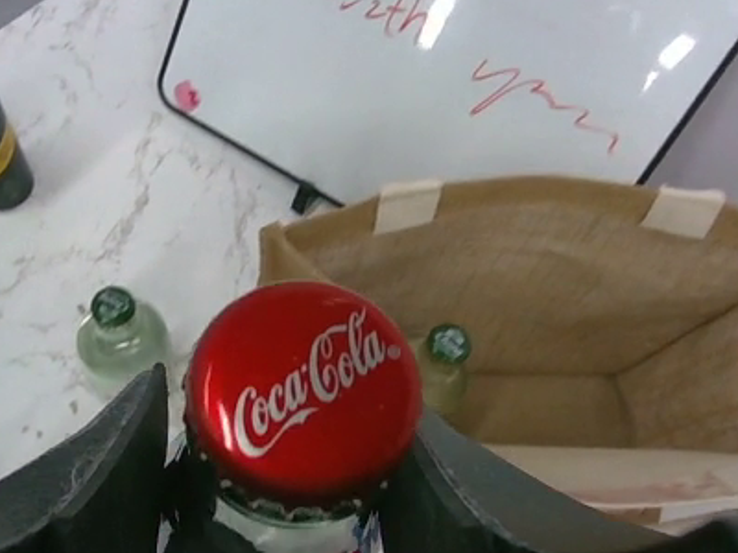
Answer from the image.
The depth gap between point <488, 212> and the farther point <711, 17> is eight centimetres.
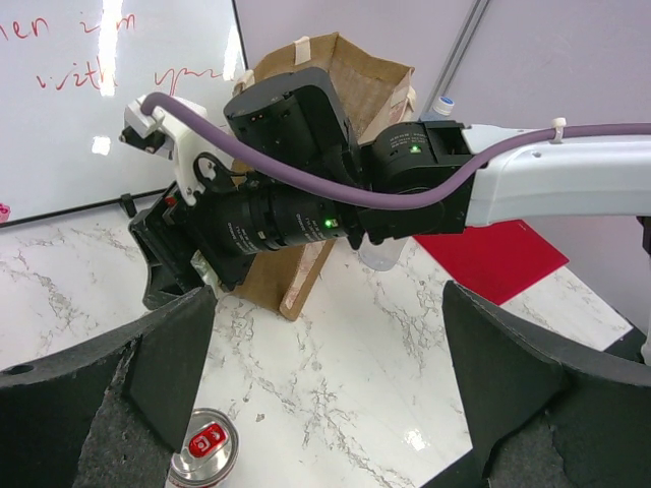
The depth gap between point <13, 184> and the farther point <584, 245> is thirty-four centimetres.
